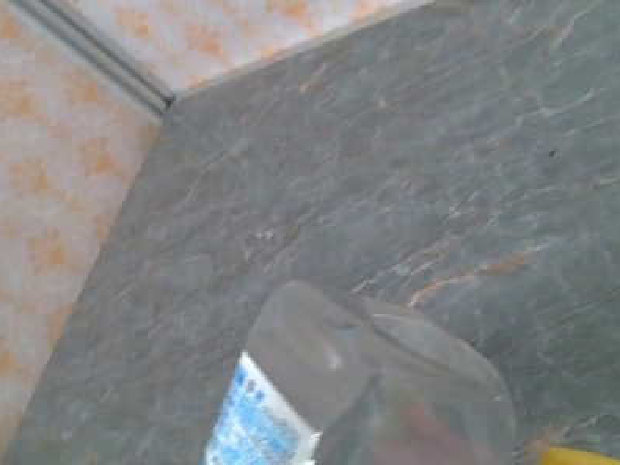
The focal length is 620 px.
**Question:** Camera-to-spot at (220, 457) range? Tell me briefly.
**Answer:** Maybe 134 millimetres.

**Question:** Camera-to-spot at (548, 247) range? Tell me briefly.
**Answer:** Maybe 334 millimetres.

**Question:** Camera-to-spot at (564, 194) range? Tell me briefly.
**Answer:** Maybe 345 millimetres.

**Question:** Camera-to-spot at (408, 157) range? Tell me briefly.
**Answer:** Maybe 441 millimetres.

**Question:** Camera-to-spot at (292, 19) range? Tell me briefly.
**Answer:** Maybe 651 millimetres.

**Question:** Camera-to-spot at (562, 69) range? Tell me briefly.
**Answer:** Maybe 392 millimetres.

**Question:** Camera-to-spot at (313, 74) range? Tell me briefly.
**Answer:** I'd estimate 587 millimetres.

